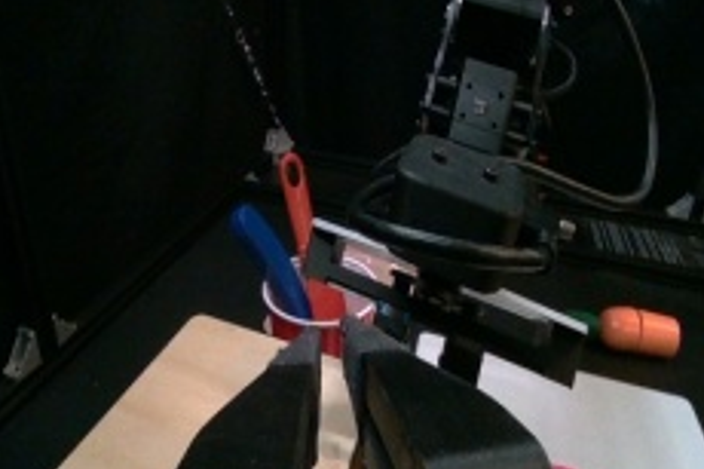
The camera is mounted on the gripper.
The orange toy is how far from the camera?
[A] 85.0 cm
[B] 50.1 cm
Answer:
[B]
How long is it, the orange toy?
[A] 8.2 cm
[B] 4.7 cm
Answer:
[A]
